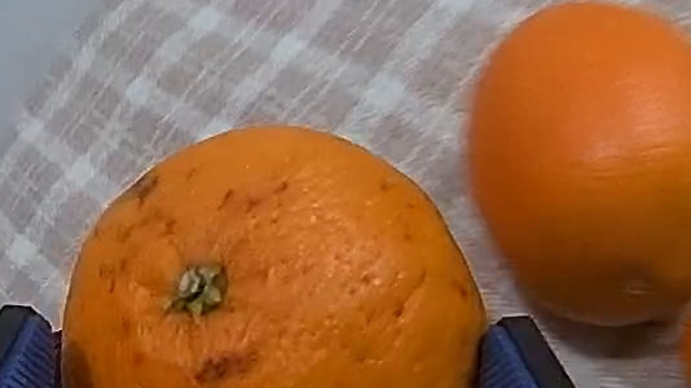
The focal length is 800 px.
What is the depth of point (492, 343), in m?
0.11
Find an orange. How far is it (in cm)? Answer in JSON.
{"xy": [273, 318], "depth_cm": 10.4}
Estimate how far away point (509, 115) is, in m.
0.16
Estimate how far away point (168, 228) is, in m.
0.12
